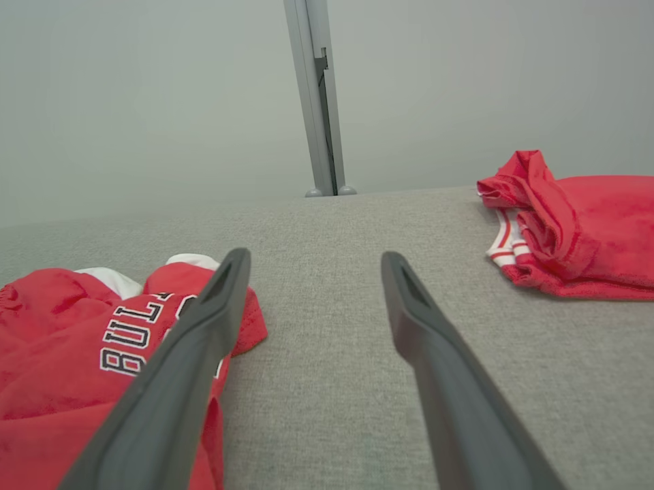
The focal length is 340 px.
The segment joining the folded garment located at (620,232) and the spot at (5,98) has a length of 105.9 cm.
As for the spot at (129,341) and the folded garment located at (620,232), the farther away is the folded garment located at (620,232).
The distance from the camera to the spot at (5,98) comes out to 68.1 cm.
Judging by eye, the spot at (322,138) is 66.5 cm from the camera.
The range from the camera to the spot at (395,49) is 55.9 cm.
